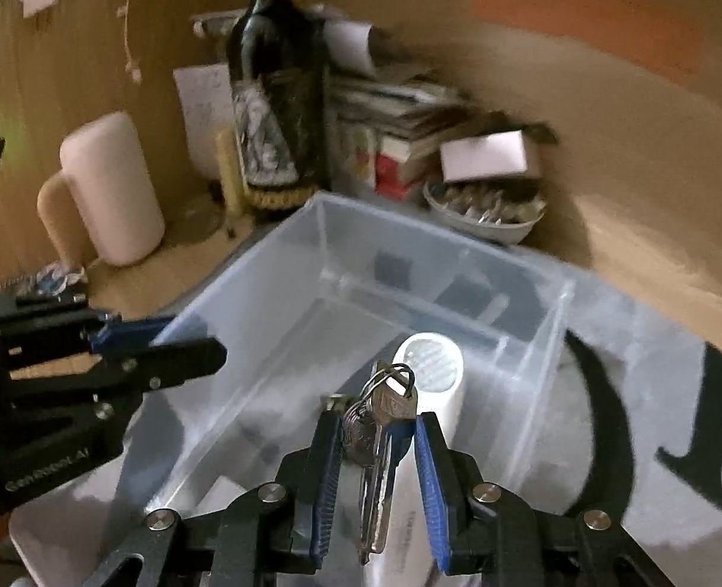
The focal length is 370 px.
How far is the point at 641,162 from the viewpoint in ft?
0.771

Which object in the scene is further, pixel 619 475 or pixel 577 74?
pixel 577 74

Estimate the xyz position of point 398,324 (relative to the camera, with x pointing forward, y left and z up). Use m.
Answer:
(0.250, -0.026, -0.021)

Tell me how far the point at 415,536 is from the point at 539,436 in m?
0.103

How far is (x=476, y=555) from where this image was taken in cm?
5.8

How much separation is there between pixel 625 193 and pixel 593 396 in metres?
0.194

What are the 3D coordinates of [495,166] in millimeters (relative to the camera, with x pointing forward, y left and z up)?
(271, -108, 106)

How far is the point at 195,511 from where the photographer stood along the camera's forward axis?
15.7cm

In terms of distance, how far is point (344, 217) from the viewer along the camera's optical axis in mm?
229

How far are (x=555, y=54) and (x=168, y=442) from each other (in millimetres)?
421

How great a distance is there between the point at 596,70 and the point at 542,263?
18.7 centimetres

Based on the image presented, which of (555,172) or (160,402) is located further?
(555,172)

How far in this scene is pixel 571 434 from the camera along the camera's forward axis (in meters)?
0.184

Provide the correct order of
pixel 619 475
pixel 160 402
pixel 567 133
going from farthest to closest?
pixel 567 133 > pixel 160 402 > pixel 619 475

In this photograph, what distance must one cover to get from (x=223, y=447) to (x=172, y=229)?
29.4 cm

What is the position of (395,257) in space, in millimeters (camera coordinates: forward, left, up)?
(229, -22, 23)

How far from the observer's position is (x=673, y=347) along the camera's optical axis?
0.722 ft

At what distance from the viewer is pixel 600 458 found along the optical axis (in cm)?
17.0

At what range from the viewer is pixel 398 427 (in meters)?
0.117

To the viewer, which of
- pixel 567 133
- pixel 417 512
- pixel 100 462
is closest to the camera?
pixel 100 462

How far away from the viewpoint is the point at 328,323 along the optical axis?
25.2 cm

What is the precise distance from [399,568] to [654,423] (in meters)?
0.200

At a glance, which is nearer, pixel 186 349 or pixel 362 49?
pixel 186 349
